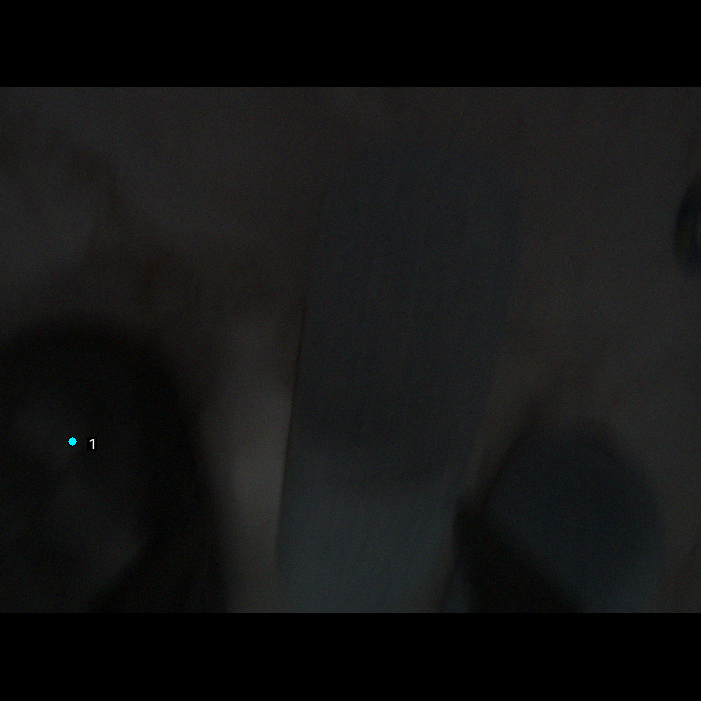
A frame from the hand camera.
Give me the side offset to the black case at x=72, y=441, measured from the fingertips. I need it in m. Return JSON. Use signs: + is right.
{"right_m": -0.077}
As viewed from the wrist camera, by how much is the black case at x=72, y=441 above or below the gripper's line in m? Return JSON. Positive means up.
{"up_m": 0.025}
